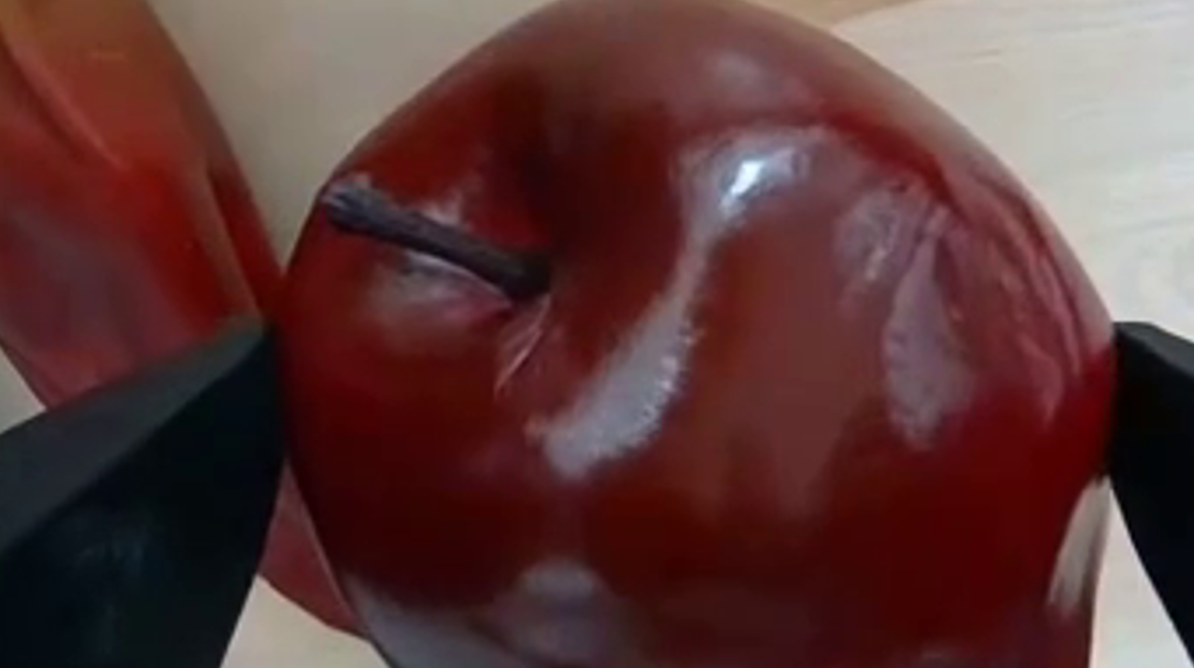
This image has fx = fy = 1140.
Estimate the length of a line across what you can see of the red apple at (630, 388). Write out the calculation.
Real size ~ 6.9 cm
Edges: (287, 385), (1107, 393)
Apparent size = sqrt((1107 - 287)**2 + (393 - 385)**2) = 820 px
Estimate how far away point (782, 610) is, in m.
0.086
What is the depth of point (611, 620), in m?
0.088
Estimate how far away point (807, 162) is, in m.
0.086
